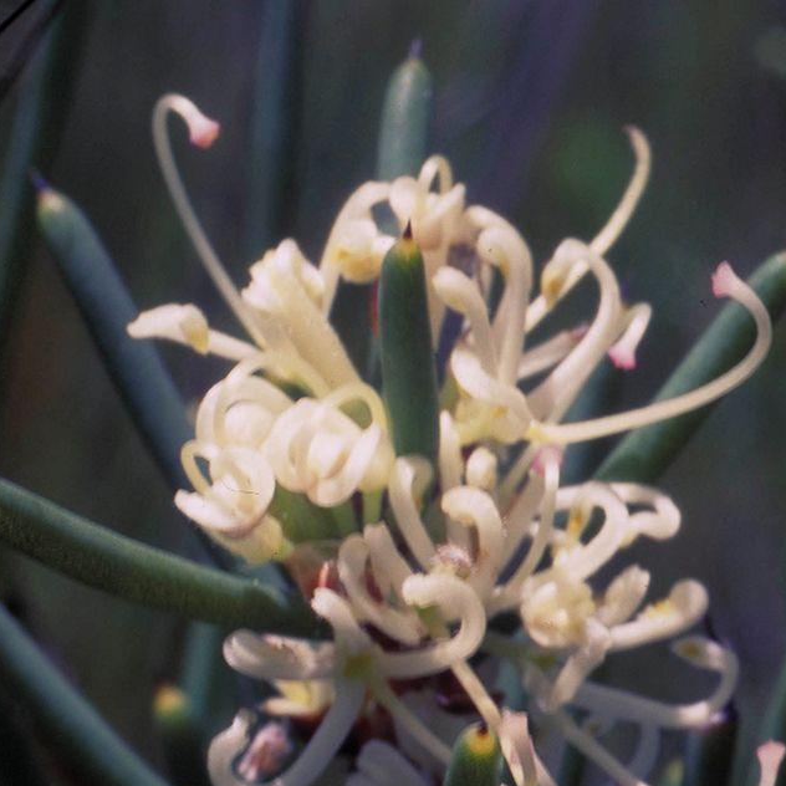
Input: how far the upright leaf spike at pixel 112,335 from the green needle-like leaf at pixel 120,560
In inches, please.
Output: That's roughly 0.6 inches.
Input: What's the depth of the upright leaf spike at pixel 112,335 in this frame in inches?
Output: 3.5 inches or so.
